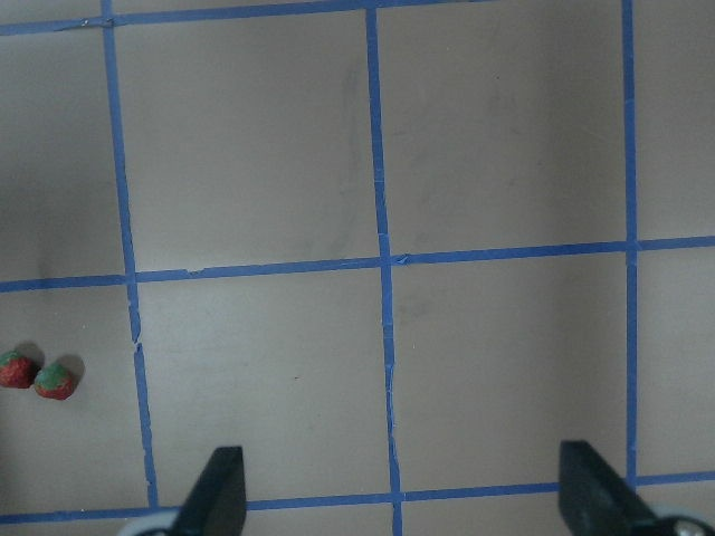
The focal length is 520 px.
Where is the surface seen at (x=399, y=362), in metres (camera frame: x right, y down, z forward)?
(0.039, 0.090, 0.505)

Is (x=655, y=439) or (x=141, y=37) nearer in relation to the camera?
(x=141, y=37)

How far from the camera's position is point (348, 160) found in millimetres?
487

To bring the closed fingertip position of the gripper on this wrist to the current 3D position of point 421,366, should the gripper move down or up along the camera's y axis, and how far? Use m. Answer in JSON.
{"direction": "down", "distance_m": 0.037}

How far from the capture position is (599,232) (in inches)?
19.46

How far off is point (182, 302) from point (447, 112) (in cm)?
30.9

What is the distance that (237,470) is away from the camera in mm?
138

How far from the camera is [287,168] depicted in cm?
48.7

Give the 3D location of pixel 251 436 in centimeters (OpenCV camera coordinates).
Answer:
(-10.5, 16.4, 51.1)

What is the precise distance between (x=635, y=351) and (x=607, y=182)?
0.545ft

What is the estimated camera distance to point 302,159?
1.597ft

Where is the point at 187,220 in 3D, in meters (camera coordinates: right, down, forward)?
(-0.163, -0.047, 0.492)

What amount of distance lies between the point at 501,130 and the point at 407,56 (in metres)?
0.11

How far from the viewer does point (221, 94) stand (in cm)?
48.1

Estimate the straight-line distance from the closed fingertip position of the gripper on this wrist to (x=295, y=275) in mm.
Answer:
348

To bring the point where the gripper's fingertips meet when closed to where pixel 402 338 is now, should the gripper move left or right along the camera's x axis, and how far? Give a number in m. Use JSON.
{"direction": "right", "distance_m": 0.030}

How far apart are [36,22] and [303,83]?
0.825 ft

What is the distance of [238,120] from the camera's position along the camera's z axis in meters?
0.48

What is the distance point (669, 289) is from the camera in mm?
499

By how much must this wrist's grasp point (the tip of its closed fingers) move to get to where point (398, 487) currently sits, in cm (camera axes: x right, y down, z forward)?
(2.7, 15.9, 35.6)

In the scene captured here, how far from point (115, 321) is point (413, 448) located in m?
0.32

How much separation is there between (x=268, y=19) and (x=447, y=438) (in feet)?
1.42

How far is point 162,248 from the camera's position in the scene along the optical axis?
0.49 meters

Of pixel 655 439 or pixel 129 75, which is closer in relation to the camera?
pixel 129 75
